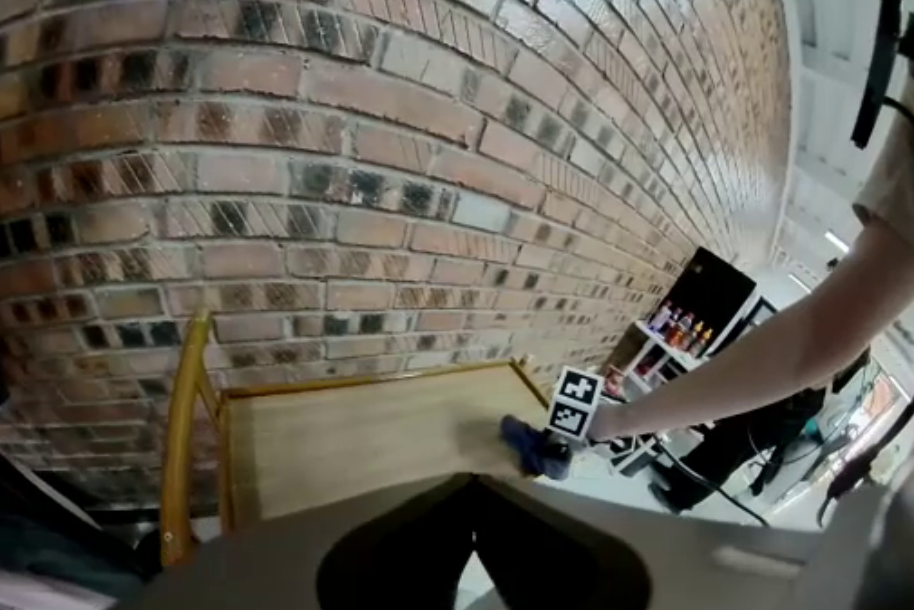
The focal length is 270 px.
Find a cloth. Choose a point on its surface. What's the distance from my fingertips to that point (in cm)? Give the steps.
Where the fingertips would meet: pixel (482, 471), depth ≈ 11.0 cm
Cloth: pixel (529, 442), depth ≈ 50.4 cm
Forward = object depth − fingertip depth = 50.4 − 11.0 = 39.4 cm
Right of the fingertips ≈ 11.9 cm
Down from the fingertips ≈ 13.4 cm
Total distance = √(forward² + right² + down²) = √(39.4² + 11.9² + 13.4²) = 43.3 cm
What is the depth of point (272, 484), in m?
0.308
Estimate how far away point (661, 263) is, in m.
0.978
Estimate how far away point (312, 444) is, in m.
0.377
